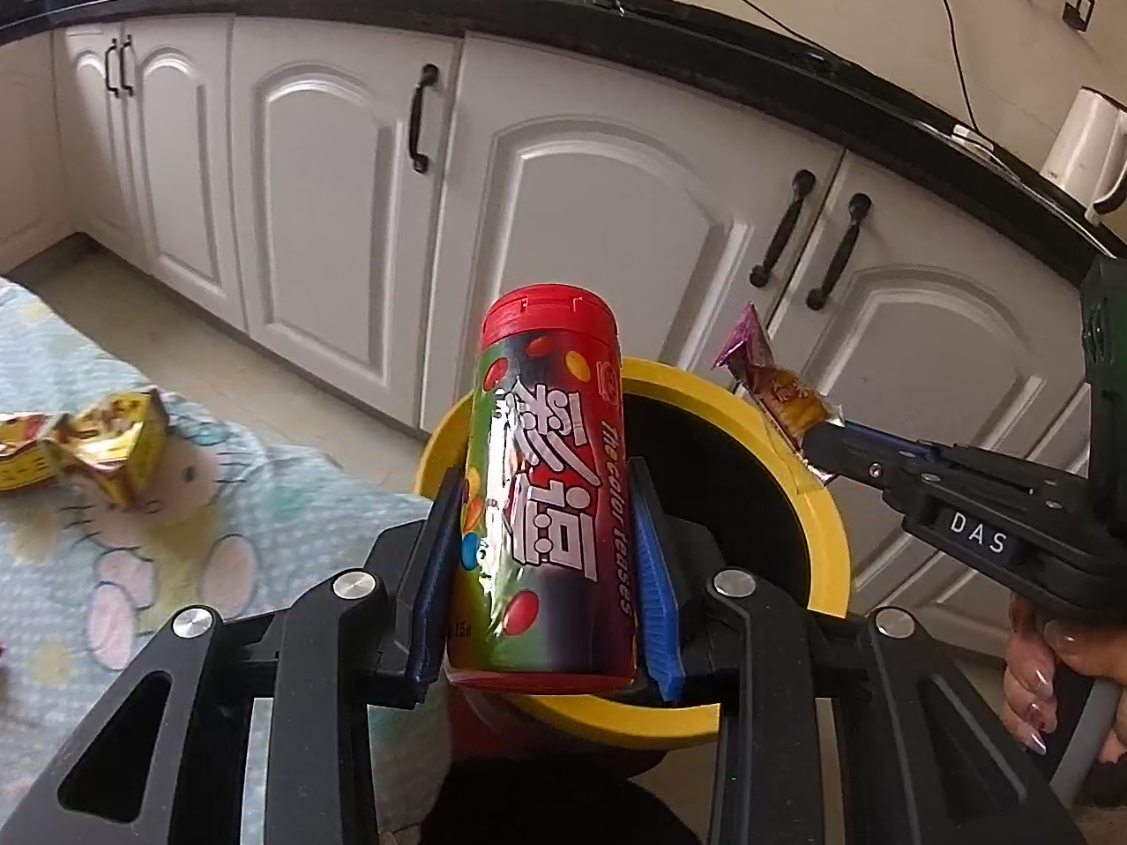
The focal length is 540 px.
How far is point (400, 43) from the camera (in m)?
0.515
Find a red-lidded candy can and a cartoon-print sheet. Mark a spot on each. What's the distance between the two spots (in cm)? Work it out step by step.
Red-lidded candy can: pixel (545, 595), depth ≈ 8.3 cm
Cartoon-print sheet: pixel (241, 524), depth ≈ 18.7 cm
Offset across the image ≈ 12.3 cm
Depth offset = 18.7 - 8.3 = 10.4 cm
Total distance = sqrt(offset across the image^2 + depth offset^2) = sqrt(12.3^2 + 10.4^2) = 16.1 cm
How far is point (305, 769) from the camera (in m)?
0.042
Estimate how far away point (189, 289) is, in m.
0.950
